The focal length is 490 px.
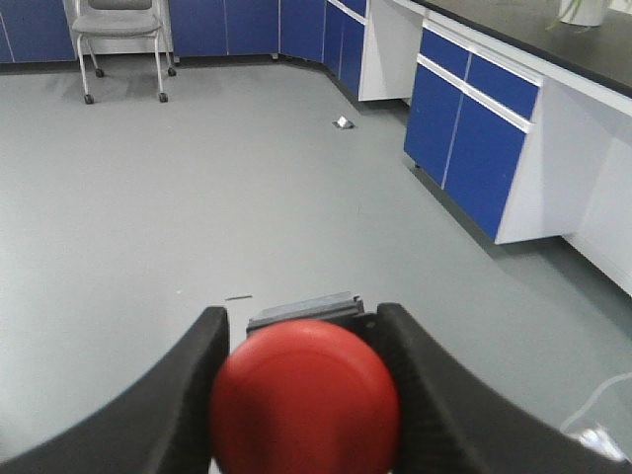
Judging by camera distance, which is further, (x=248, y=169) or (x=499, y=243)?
(x=248, y=169)

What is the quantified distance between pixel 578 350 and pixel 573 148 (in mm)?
615

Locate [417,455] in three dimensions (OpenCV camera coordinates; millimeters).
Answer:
(19, 42, 85)

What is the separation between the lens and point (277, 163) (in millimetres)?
2383

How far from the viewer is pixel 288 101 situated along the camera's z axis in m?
3.099

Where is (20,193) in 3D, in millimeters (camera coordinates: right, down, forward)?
(-1216, -96, 2099)

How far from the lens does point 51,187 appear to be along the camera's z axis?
214.5 centimetres

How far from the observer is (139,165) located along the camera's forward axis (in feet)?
7.652

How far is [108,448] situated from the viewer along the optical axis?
0.063m

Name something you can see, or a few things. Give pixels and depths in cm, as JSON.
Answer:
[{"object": "red-capped push-button switch", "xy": [304, 401], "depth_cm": 9.0}]

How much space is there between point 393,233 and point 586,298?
67.8 centimetres

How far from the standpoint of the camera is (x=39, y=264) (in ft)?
5.624

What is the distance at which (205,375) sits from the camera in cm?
9.0

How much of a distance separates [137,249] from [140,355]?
0.504 m

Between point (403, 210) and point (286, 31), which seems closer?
point (403, 210)

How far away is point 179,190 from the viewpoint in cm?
214.6

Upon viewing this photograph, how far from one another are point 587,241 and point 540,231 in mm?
152

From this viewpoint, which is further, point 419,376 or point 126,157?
point 126,157
